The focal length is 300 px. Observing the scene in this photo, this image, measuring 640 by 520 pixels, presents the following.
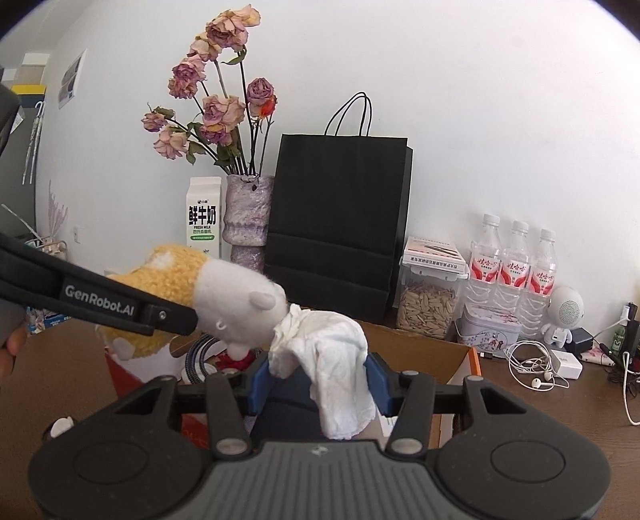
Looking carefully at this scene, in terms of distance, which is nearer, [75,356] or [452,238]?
[75,356]

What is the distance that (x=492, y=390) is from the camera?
0.08 metres

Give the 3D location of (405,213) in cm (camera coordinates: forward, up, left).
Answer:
(49.6, 13.1, -14.8)

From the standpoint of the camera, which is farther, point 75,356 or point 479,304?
point 479,304

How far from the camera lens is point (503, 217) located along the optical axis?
48.5cm

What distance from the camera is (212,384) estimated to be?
8.4 cm

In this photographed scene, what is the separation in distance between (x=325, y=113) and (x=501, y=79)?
0.39m

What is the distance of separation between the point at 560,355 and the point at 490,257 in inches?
8.80

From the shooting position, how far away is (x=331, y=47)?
516mm

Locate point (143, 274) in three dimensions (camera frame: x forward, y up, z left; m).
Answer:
(0.173, 0.010, 0.118)

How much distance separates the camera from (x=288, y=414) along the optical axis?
9.24 inches

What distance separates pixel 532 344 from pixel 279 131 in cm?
69.9

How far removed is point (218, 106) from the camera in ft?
1.41

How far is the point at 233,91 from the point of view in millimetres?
635

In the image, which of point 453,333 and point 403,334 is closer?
point 403,334

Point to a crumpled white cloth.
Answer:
[331,360]

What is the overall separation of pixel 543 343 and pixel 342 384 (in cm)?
56.6

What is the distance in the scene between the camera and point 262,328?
0.604 ft
